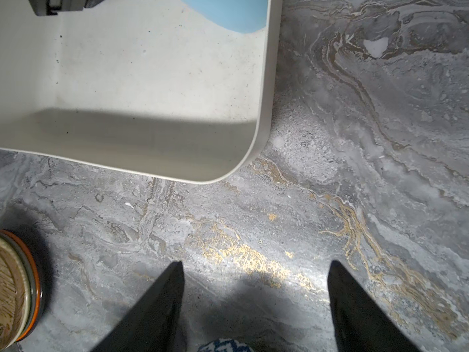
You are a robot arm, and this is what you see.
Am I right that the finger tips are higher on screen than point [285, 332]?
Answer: yes
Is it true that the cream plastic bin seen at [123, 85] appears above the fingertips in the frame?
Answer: yes
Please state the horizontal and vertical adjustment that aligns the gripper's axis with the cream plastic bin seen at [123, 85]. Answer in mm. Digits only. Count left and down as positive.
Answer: [169, -23]
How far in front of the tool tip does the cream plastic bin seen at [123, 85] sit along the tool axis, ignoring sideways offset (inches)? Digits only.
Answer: 9.3
